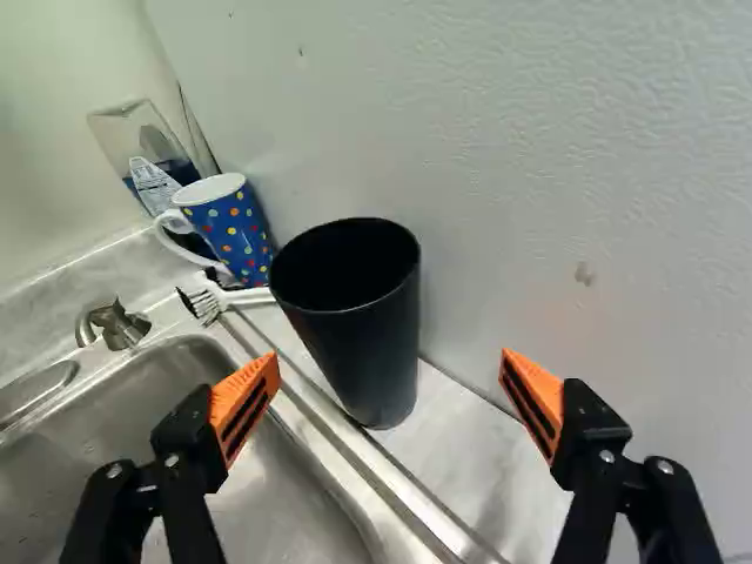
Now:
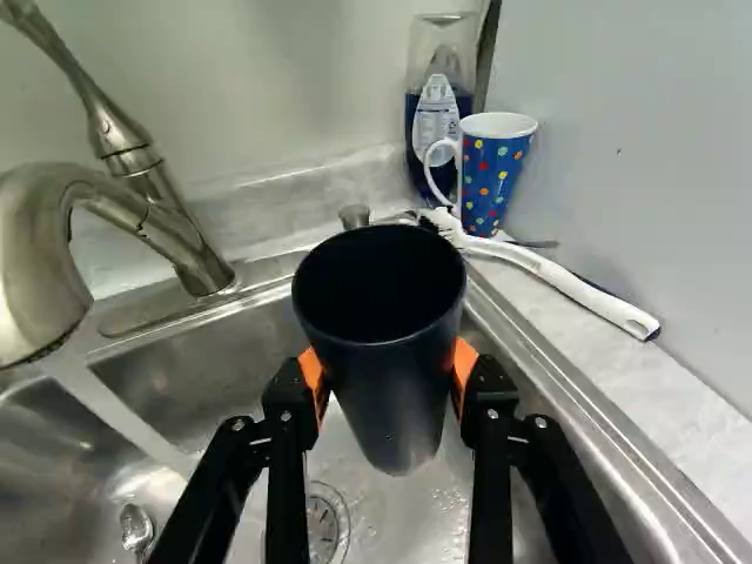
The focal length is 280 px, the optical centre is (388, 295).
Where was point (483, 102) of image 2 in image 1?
[215, 165]
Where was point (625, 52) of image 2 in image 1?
[251, 115]
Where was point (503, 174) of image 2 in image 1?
[232, 230]
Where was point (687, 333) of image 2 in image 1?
hidden
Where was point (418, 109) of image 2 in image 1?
[139, 189]
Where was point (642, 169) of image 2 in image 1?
[309, 205]
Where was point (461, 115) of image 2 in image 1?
[183, 185]
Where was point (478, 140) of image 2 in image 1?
[186, 209]
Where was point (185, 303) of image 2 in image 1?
out of view
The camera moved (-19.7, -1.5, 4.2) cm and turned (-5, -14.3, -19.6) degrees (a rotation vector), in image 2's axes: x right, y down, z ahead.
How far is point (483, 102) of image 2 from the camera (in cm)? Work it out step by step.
Same point in image 1: (215, 165)
Lens distortion: small
With the camera's turn undone = (215, 165) rotated by (5, 14.3, 19.6) degrees = (346, 111)
Disparity in x = 346 - 483 = -137 px
Pixels from centre = 346 - 388 = -42 px
Depth = (focal length * move right - pixels from centre * move ahead) / disparity = (280 * (-19.7) - (-42) * 4.2) / (-137) = (-5516 - (-176.4)) / (-137) = -5339.6 / (-137) = 39.0 cm
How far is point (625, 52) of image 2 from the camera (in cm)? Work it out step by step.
Same point in image 1: (251, 115)
Lens distortion: too large to triangulate
Depth by eye ~ 22.6 cm
